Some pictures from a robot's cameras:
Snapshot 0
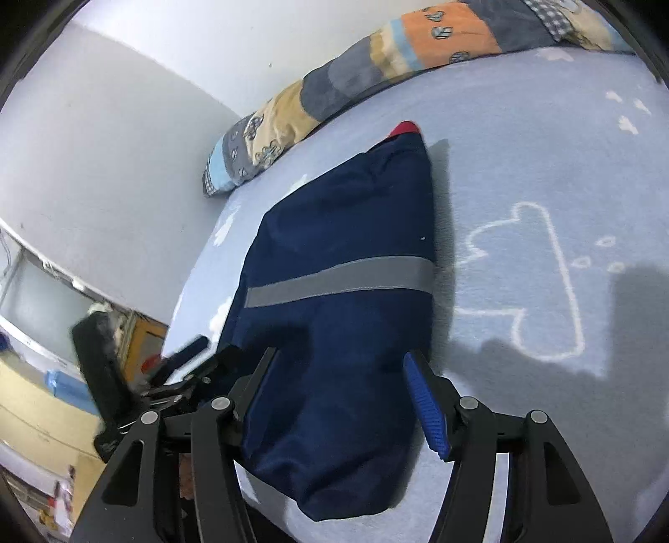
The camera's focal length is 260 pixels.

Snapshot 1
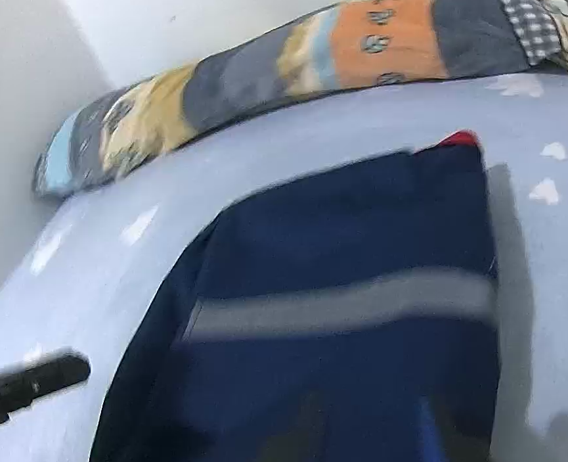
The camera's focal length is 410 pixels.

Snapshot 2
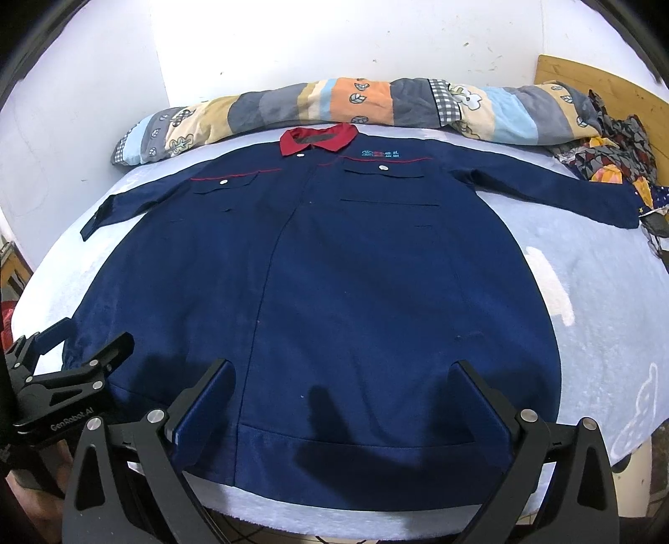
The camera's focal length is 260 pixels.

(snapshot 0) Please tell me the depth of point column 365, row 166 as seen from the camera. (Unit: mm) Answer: Approx. 240 millimeters
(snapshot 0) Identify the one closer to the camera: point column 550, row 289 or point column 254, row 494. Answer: Point column 550, row 289
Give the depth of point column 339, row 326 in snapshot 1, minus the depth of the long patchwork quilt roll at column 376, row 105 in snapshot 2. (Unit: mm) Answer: -304 millimeters
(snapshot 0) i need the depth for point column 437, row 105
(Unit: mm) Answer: Approx. 289 millimeters
